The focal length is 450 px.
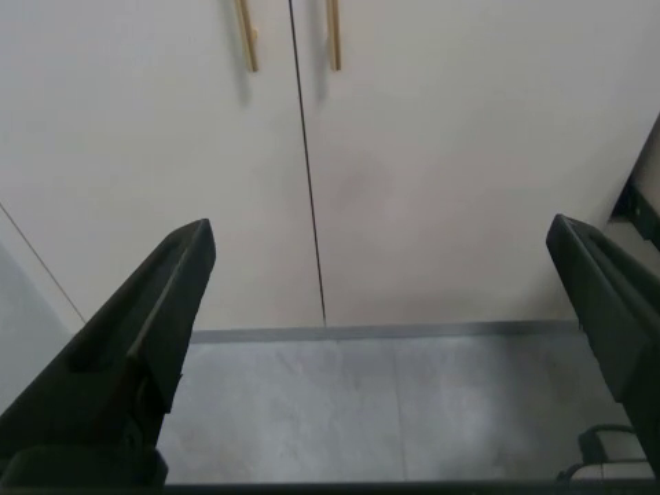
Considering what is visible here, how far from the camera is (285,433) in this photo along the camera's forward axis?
70.9cm

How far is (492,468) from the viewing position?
65.8cm

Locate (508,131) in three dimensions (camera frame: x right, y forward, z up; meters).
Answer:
(0.195, 0.481, 0.127)

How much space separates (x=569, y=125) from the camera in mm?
477

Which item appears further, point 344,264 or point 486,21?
point 344,264

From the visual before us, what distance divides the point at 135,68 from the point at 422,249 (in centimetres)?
39.4

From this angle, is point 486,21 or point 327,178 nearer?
point 486,21

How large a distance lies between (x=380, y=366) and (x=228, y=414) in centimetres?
26.4

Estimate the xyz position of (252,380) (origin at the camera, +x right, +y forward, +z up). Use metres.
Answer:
(-0.133, 0.768, -0.227)

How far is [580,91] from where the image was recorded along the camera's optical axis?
45.0cm

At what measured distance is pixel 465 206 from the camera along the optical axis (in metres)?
0.552

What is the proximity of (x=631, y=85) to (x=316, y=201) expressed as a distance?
14.18 inches

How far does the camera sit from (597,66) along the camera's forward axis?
1.417 ft

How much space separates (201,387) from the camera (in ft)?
2.504

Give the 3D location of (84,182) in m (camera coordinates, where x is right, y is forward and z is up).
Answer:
(-0.284, 0.529, 0.076)

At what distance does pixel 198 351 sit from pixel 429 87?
23.79 inches

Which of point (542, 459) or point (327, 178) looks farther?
point (542, 459)

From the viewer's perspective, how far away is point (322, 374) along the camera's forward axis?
767 millimetres

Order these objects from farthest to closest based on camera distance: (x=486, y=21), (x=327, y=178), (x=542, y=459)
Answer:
(x=542, y=459) > (x=327, y=178) > (x=486, y=21)

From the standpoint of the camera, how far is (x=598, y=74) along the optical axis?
43.9 cm

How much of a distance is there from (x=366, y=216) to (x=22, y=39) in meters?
0.388

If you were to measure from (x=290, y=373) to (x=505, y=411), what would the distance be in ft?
1.189

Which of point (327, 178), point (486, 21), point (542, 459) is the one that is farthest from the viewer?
point (542, 459)
